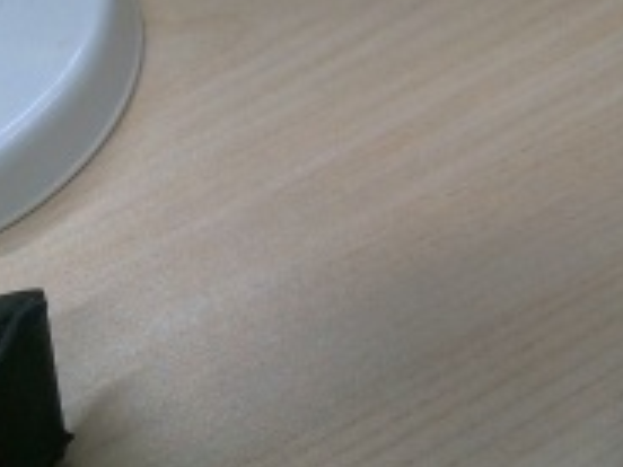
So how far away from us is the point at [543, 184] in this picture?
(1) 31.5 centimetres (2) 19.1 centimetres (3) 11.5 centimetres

(3)

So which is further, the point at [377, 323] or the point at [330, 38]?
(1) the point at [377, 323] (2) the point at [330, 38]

(2)

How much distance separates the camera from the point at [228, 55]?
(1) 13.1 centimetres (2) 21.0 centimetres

(1)

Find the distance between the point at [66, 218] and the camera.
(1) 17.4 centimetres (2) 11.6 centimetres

(2)

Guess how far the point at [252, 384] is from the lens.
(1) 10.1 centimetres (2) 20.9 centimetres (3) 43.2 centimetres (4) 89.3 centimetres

(1)

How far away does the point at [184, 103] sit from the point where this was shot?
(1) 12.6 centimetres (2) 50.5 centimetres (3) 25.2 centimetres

(1)

